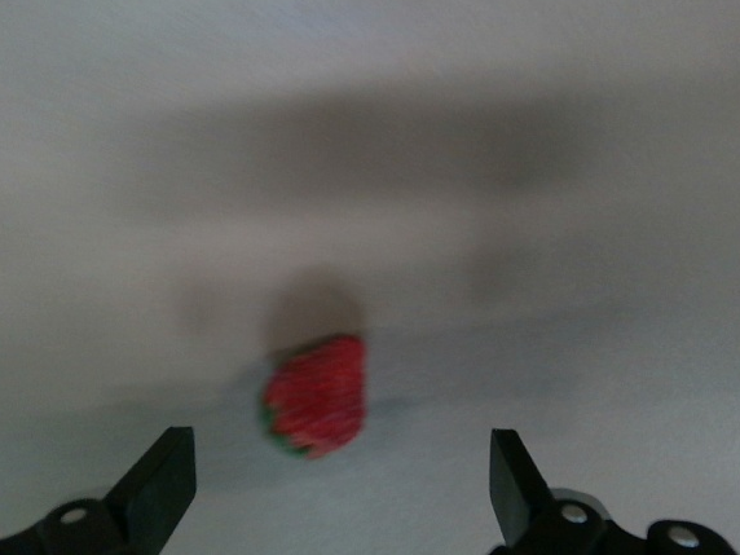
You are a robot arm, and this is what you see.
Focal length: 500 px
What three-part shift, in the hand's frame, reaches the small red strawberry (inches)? left: 0.3, up: 0.7, back: 0.4
